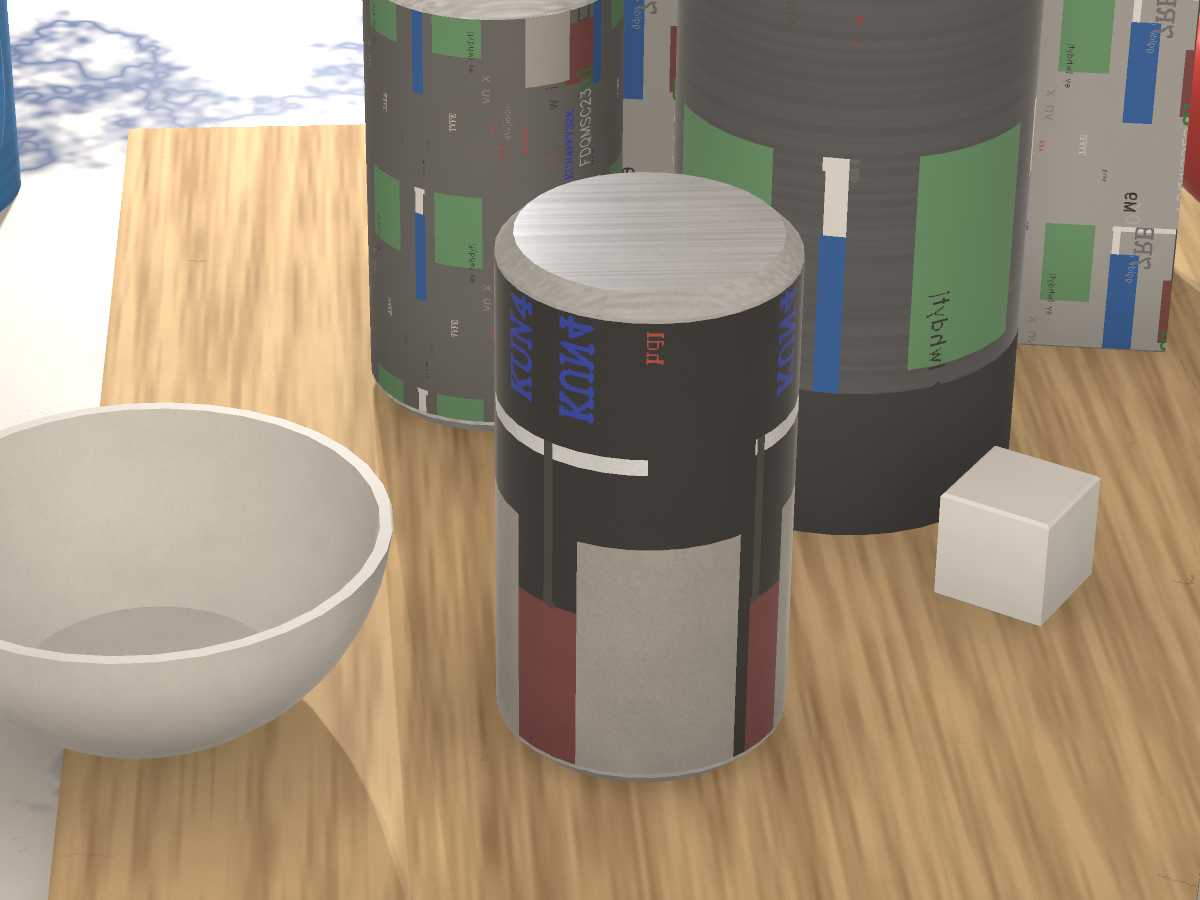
The block at pixel [1016, 535] is at a depth of 33 inches.
The can at pixel [645, 472] lies at roughly 30 inches from the camera.
Looking through the camera, the bowl at pixel [177, 573] is about 33 inches away.
The distance between the lens and pixel [721, 230] is 30 inches.
Behind pixel [619, 418], at a greater camera distance, sits pixel [1150, 2], by 7 inches.
The direct distance between the block at pixel [1016, 535] and the can at pixel [645, 472] works out to 5 inches.
